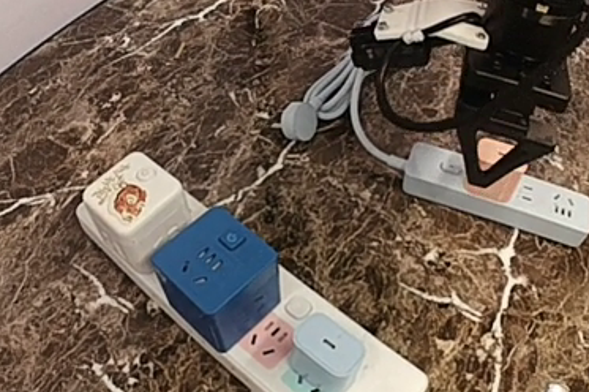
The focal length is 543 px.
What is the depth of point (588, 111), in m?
0.561
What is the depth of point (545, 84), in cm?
30.3
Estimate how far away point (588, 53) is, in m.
0.635
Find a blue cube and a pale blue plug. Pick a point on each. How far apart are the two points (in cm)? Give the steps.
Blue cube: at (220, 270), depth ~ 32.1 cm
Pale blue plug: at (329, 351), depth ~ 31.0 cm
Offset in the image plane ~ 8.0 cm
Depth offset = 32.1 - 31.0 = 1.1 cm
Straight-line distance = sqrt(offset in the image plane**2 + depth offset**2) = sqrt(8.0**2 + 1.1**2) = 8.1 cm
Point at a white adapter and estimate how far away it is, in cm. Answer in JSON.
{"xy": [127, 203], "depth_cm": 34.9}
